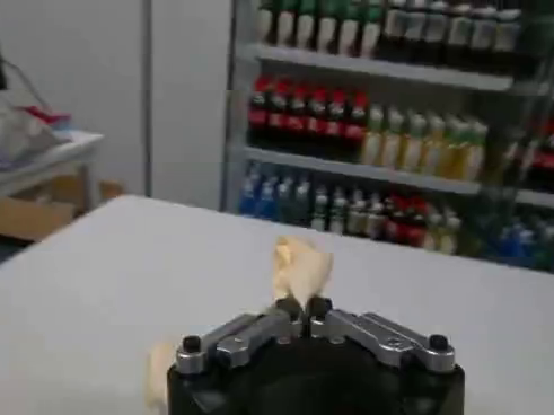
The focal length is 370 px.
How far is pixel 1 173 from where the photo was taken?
767 mm

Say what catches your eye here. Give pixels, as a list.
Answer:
- T-shirt [300,270]

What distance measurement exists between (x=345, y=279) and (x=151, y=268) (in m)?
0.273

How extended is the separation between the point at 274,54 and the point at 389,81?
550 mm

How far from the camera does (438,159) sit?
4.347 feet

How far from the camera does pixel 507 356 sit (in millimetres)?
426

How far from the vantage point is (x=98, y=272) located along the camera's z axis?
482 mm

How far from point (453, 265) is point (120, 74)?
78.00 inches

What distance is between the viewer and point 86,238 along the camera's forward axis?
0.554 meters

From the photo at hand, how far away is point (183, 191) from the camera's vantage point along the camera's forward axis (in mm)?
2198

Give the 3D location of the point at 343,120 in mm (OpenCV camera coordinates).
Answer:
(239, -313, 1335)

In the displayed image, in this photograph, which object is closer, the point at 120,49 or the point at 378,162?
the point at 378,162

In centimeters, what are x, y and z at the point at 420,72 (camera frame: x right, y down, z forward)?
(47.4, -44.5, 122.6)

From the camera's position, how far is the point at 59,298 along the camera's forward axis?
16.85 inches

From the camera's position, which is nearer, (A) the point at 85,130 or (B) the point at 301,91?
(B) the point at 301,91

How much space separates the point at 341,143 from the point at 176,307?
42.05 inches

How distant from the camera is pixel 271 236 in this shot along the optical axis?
63.4 centimetres
